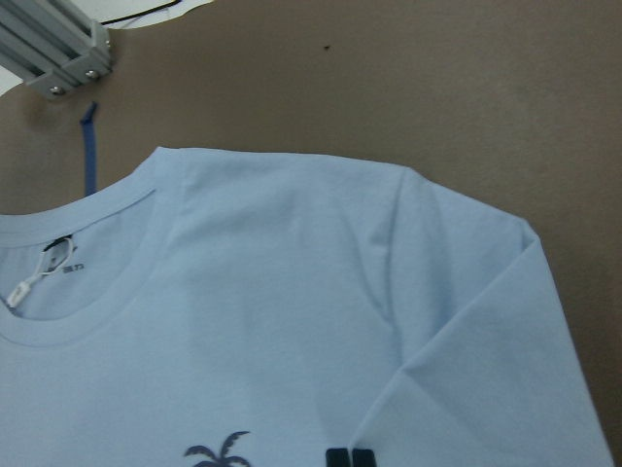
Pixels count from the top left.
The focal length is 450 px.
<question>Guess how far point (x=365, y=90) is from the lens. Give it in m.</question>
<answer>Approx. 0.262 meters</answer>
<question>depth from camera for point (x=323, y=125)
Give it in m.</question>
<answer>Approx. 0.265 meters</answer>
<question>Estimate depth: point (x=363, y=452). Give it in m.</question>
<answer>Approx. 0.180 meters</answer>
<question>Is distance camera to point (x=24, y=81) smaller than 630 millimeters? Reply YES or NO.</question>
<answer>YES</answer>
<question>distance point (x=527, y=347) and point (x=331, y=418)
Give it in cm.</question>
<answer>Approx. 9.4 centimeters</answer>
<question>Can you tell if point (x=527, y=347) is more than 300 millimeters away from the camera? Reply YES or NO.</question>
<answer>NO</answer>
